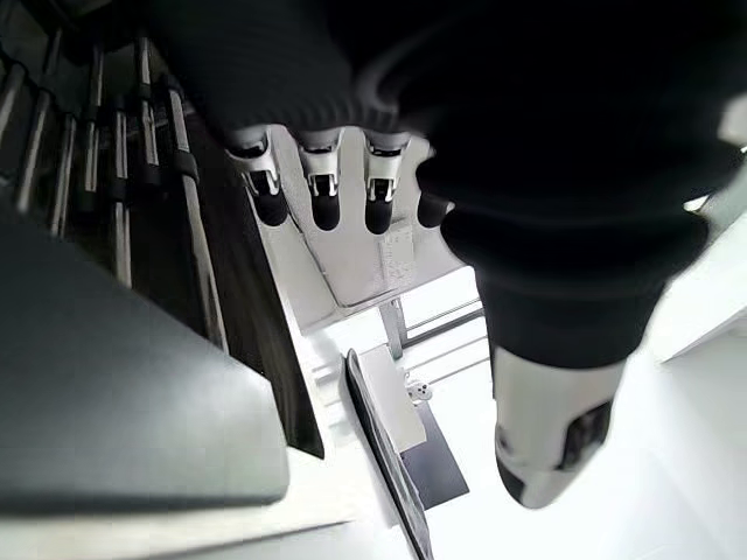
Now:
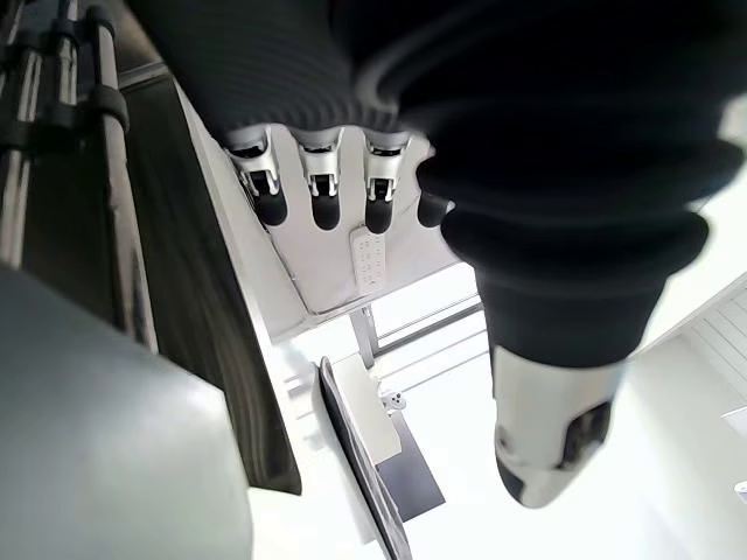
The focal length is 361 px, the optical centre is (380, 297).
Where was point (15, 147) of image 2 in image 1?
[119, 200]
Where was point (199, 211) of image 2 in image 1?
[245, 229]
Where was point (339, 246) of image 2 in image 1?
[367, 243]
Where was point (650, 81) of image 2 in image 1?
on the gripper
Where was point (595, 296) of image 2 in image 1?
on the gripper
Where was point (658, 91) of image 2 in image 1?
on the gripper
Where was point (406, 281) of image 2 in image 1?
[433, 276]
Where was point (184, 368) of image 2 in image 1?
[237, 362]
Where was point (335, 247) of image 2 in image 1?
[364, 244]
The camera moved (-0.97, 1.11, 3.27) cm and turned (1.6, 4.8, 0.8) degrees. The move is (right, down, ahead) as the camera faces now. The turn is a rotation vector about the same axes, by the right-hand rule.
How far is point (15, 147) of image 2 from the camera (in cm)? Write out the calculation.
Match in image 1: (119, 200)
Lens distortion: small
With the camera's turn undone = (119, 200) rotated by (-1.6, -4.8, -0.8) degrees = (71, 209)
Disparity in y = 209 − 147 = 62 px
Pixels from centre = 209 − 297 = -88 px
Depth = (focal length × move down − pixels from centre × move ahead) ÷ disparity = (361 × 1.11 − (-88) × 3.27) ÷ 62 = (400.71 − (-287.76)) ÷ 62 = 688.47 ÷ 62 = 11.1 cm
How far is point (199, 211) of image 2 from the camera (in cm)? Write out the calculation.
Match in image 1: (245, 229)
Lens distortion: small
With the camera's turn undone = (245, 229) rotated by (-1.6, -4.8, -0.8) degrees = (209, 239)
Disparity in y = 239 − 211 = 28 px
Pixels from centre = 239 − 297 = -58 px
Depth = (focal length × move down − pixels from centre × move ahead) ÷ disparity = (361 × 1.11 − (-58) × 3.27) ÷ 28 = (400.71 − (-189.66)) ÷ 28 = 590.37 ÷ 28 = 21.1 cm
